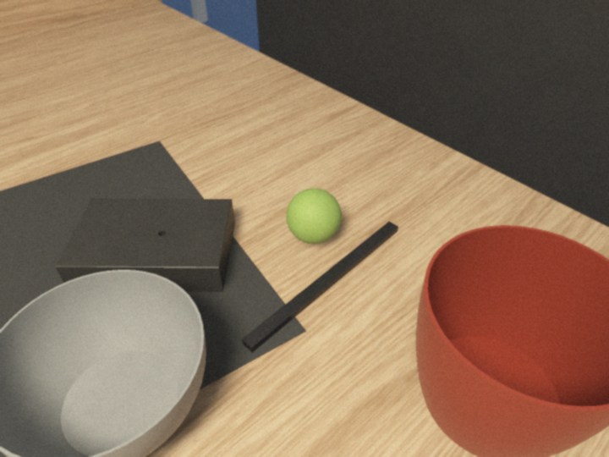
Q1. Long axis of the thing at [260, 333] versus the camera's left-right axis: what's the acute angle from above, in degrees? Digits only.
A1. 46

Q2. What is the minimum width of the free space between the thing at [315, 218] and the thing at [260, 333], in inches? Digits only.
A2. 0.7

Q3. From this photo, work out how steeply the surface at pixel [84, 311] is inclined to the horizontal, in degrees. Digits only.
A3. 71

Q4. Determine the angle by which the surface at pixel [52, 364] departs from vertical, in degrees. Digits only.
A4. 34

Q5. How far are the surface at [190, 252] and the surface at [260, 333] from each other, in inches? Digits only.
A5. 3.0

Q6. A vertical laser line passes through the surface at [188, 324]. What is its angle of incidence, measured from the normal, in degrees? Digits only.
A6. 72

